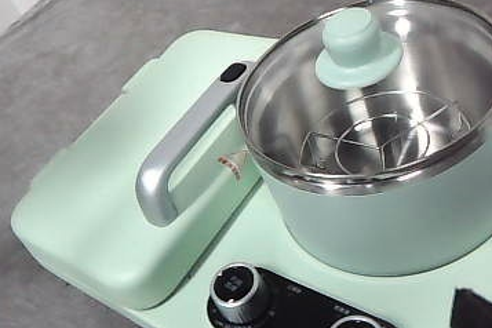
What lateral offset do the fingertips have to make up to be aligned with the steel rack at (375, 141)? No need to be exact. Should be 9 centimeters right.
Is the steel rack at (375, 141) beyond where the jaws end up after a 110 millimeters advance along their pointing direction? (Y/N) Y
